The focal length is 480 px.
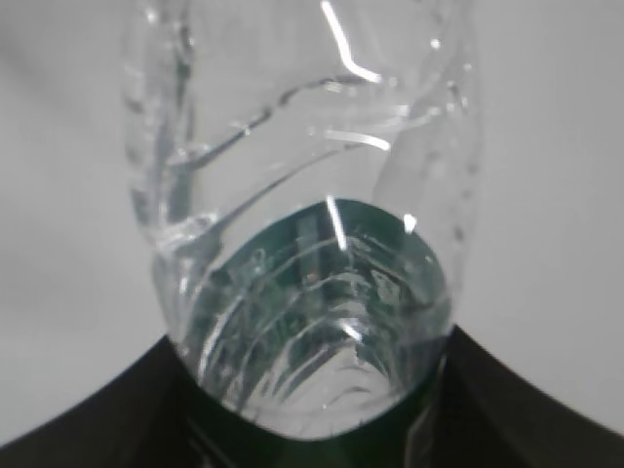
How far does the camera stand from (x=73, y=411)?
7.3 centimetres

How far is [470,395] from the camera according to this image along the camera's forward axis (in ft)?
0.253

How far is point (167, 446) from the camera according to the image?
0.077 meters

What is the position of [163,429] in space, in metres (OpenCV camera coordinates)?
(-0.023, 0.033, 0.075)

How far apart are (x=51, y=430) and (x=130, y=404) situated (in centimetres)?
1.1

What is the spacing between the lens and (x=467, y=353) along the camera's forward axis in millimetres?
90

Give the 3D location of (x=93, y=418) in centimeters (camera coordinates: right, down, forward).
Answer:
(-3.2, 3.0, 7.1)

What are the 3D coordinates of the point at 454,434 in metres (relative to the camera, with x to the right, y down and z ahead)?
(0.024, 0.038, 0.084)

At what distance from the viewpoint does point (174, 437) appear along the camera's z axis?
81mm

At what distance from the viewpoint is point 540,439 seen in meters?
0.064

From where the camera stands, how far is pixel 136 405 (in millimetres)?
74

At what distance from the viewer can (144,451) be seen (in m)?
0.066

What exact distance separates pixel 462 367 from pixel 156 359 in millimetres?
55

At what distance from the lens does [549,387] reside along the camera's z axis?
0.340 metres

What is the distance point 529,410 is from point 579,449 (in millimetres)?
11
